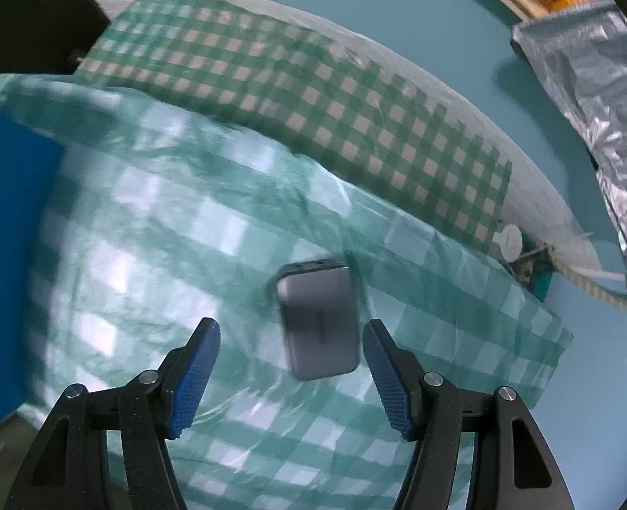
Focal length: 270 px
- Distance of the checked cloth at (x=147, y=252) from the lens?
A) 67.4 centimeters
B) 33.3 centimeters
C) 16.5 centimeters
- C) 16.5 centimeters
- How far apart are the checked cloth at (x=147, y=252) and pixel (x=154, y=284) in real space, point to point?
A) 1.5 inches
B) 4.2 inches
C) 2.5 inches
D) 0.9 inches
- D) 0.9 inches
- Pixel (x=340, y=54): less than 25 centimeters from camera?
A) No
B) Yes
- A) No
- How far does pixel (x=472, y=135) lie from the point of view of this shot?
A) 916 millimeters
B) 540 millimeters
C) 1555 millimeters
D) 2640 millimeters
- B) 540 millimeters
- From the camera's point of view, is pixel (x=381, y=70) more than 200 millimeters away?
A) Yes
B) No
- A) Yes
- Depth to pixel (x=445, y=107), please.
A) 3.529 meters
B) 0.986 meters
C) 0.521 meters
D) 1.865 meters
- C) 0.521 meters
